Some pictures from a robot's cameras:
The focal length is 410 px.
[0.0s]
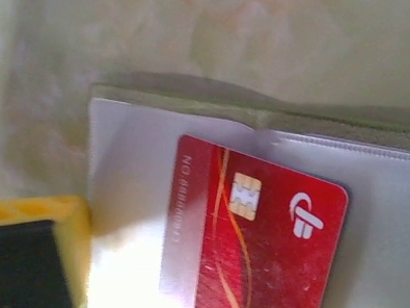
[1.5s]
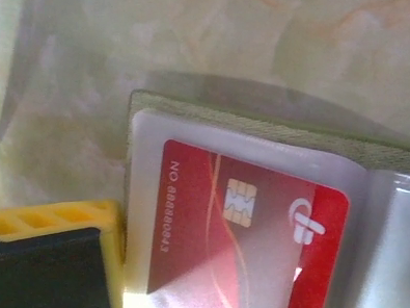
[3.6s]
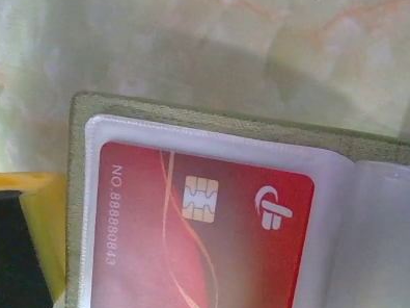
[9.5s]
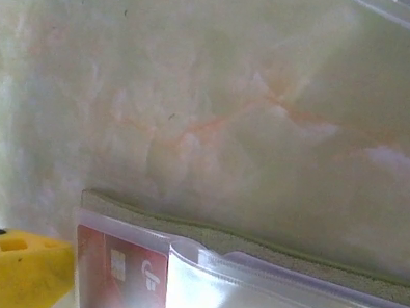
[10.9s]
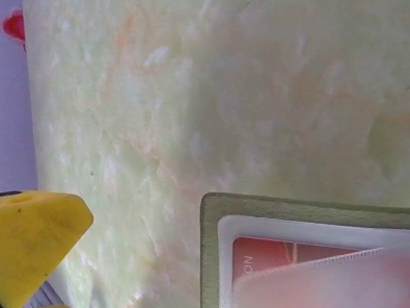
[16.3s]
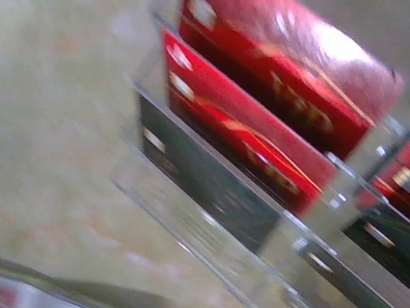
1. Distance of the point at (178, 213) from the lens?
24.6 cm
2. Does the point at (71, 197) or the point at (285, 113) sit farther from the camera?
The point at (71, 197)
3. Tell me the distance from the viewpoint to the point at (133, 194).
25.5 cm
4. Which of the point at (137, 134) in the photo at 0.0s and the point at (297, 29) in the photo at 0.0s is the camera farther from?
The point at (137, 134) in the photo at 0.0s
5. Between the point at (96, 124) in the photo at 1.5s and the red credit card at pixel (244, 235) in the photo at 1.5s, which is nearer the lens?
The red credit card at pixel (244, 235) in the photo at 1.5s
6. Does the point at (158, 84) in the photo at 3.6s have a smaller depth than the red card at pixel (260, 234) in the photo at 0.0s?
No
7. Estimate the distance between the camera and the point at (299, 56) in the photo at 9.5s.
10.7 cm
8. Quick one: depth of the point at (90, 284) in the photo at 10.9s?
38.6 cm
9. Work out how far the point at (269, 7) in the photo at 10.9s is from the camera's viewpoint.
16.5 cm
